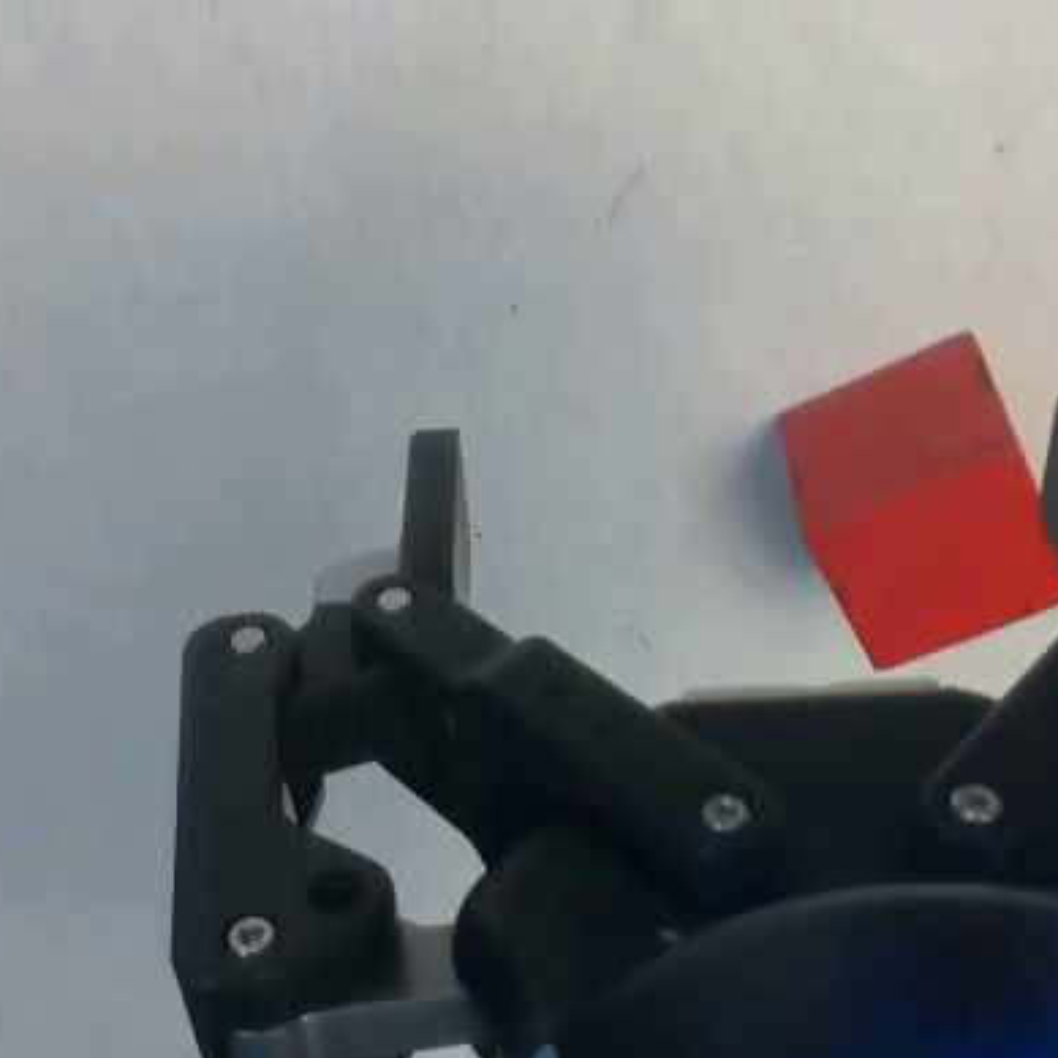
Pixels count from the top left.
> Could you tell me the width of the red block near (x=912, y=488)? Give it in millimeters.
About 48 millimeters
